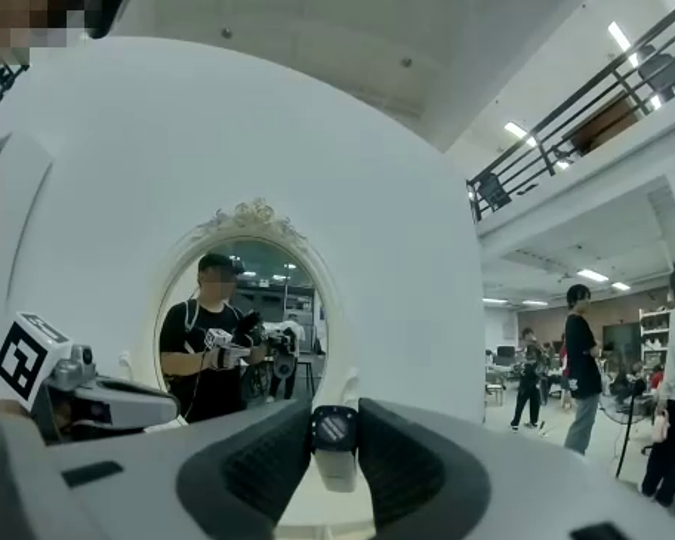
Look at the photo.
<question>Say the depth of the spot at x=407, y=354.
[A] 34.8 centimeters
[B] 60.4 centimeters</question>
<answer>[B] 60.4 centimeters</answer>
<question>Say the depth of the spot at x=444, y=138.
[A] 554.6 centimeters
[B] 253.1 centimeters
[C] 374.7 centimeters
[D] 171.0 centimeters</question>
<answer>[C] 374.7 centimeters</answer>
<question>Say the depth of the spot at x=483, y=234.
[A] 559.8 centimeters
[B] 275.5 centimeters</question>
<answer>[B] 275.5 centimeters</answer>
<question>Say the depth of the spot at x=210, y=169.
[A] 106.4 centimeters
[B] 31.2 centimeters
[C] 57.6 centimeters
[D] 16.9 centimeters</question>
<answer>[C] 57.6 centimeters</answer>
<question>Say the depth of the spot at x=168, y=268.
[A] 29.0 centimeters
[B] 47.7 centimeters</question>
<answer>[B] 47.7 centimeters</answer>
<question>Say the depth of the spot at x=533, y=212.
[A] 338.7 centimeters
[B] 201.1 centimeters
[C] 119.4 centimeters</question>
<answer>[B] 201.1 centimeters</answer>
